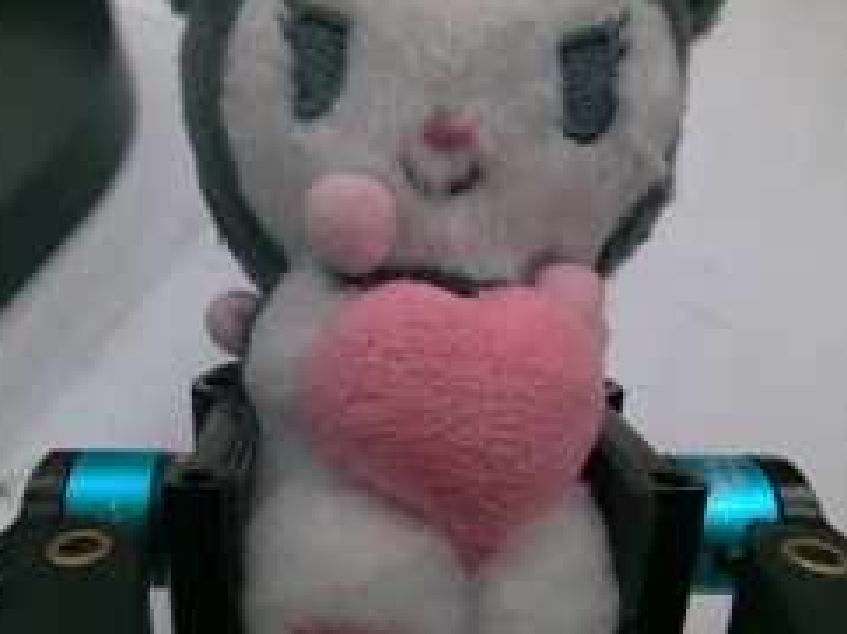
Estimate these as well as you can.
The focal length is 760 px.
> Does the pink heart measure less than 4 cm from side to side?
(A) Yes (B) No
A
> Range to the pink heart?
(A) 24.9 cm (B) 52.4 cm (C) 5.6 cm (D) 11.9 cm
C
